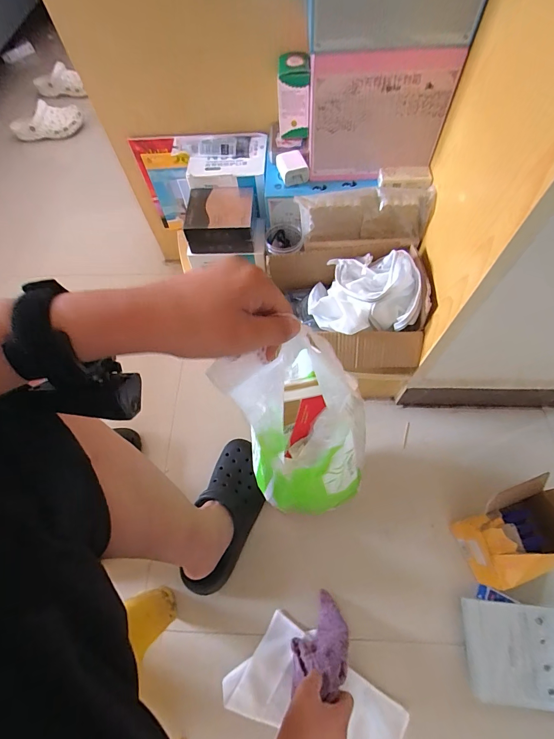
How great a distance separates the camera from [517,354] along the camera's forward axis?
0.633m

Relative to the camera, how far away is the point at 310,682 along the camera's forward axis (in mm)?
458

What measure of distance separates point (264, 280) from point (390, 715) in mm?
677

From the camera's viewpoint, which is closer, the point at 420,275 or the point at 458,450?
the point at 420,275

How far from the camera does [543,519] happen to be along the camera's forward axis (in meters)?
0.545

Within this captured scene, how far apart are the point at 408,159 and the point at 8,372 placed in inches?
23.84

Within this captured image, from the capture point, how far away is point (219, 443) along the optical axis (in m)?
0.761

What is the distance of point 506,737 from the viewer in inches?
20.12

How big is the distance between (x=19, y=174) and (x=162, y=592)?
1.491 m

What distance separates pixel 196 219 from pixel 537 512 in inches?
29.72

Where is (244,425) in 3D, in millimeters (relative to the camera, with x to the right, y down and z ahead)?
(-72, 124, 758)

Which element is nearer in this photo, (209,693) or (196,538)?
(196,538)

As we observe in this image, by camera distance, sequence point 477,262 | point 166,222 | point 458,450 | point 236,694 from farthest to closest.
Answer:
1. point 166,222
2. point 458,450
3. point 236,694
4. point 477,262

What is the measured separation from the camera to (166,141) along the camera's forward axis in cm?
65.0

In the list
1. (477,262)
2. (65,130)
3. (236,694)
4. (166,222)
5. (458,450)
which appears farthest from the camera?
(65,130)

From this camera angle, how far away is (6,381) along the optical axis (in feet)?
0.692

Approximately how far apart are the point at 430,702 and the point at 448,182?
79.5 cm

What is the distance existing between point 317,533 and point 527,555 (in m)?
0.331

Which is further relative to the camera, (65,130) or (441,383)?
(65,130)

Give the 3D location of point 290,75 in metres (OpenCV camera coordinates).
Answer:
(0.020, -0.445, 0.520)

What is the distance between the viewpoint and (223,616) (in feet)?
1.951

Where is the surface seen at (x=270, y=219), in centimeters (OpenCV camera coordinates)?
(-1.1, -26.7, 61.1)

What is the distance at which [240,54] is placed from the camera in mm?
529
